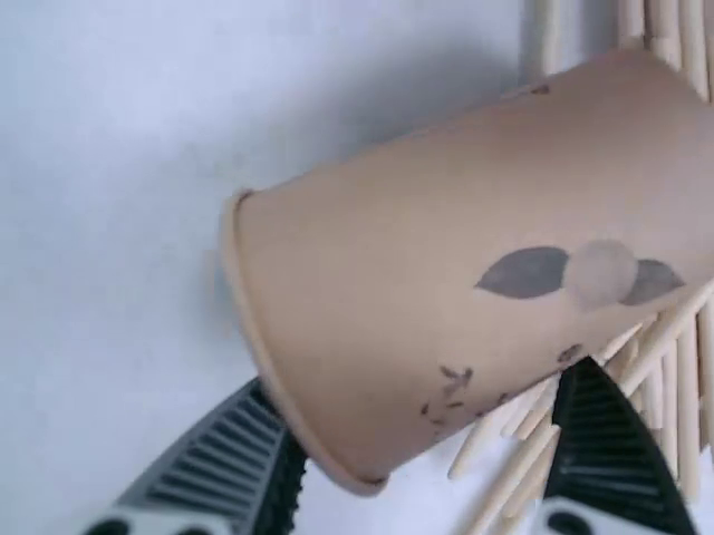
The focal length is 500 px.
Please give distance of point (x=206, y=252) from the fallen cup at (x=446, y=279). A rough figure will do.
95 mm
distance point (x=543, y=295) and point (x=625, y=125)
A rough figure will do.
36 mm
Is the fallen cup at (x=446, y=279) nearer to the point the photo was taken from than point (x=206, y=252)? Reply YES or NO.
YES
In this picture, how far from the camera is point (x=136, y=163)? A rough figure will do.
152 mm
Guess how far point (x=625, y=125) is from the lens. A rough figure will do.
96 mm
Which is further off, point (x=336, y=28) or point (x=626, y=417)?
point (x=336, y=28)
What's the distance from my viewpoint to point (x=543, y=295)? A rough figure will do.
91 mm
